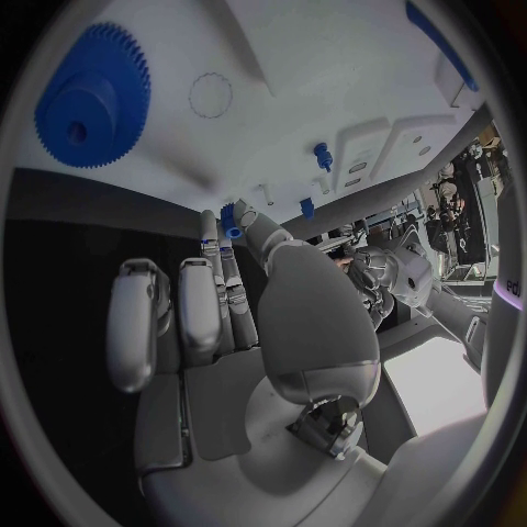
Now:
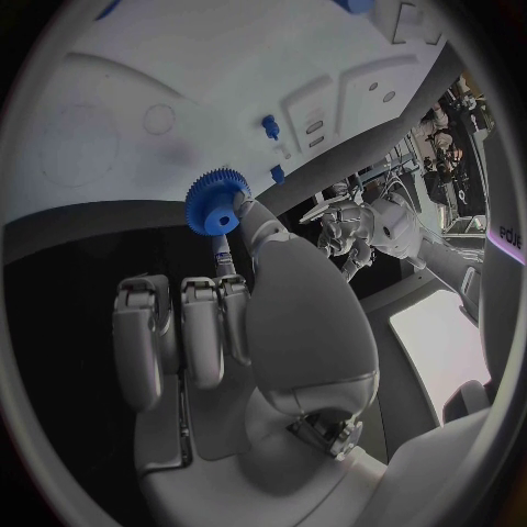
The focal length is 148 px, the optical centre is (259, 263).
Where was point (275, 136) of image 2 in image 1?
[327, 167]
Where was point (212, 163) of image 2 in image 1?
[249, 178]
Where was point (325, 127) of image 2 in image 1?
[365, 170]
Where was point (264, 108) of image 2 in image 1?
[322, 133]
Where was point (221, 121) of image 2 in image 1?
[278, 131]
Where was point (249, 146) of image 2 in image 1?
[292, 171]
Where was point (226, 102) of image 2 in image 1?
[292, 111]
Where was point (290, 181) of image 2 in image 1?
[310, 217]
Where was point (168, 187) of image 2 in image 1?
[192, 192]
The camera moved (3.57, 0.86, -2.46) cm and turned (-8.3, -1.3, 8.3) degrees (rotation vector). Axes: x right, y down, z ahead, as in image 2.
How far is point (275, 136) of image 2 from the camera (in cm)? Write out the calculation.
Same point in image 1: (327, 167)
Lens distortion: too large to triangulate
Estimated depth ≈ 12.4 cm
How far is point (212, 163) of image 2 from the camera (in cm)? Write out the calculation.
Same point in image 1: (249, 178)
Lens distortion: too large to triangulate
Estimated depth ≈ 14.6 cm
